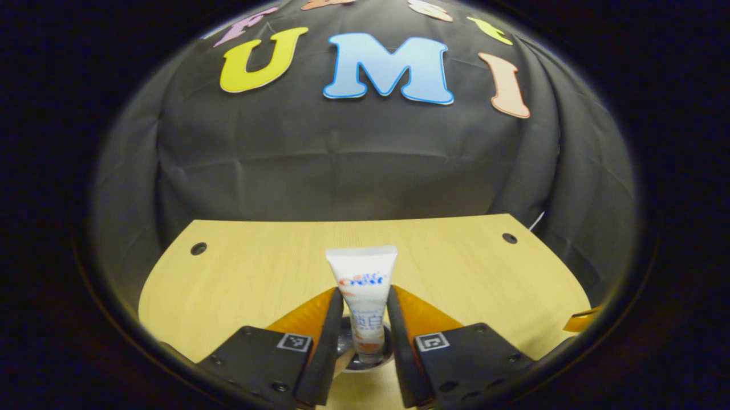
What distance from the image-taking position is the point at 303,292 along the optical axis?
262 mm

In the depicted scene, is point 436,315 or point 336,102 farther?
point 336,102

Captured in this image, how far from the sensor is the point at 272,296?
24.8cm

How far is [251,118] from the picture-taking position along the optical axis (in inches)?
16.18

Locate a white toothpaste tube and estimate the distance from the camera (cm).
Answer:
(363, 273), 9.6 cm

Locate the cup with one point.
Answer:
[344, 343]

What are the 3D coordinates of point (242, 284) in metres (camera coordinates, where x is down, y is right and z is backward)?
(0.161, -0.233, -0.260)

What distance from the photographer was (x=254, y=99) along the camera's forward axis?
1.251 feet

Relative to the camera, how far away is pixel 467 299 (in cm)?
22.7

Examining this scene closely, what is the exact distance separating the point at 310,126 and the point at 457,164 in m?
0.437

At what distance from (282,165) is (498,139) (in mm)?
678

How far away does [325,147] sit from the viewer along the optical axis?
490 millimetres

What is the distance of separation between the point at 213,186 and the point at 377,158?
1.927 feet

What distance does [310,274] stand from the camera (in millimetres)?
300

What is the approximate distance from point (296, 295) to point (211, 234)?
0.348m

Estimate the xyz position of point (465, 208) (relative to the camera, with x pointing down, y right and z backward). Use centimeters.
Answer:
(-0.5, 31.6, -51.6)

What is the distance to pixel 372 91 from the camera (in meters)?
0.412

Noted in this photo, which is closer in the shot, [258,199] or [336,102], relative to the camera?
[336,102]

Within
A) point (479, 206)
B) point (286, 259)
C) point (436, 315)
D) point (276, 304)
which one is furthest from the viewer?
point (479, 206)
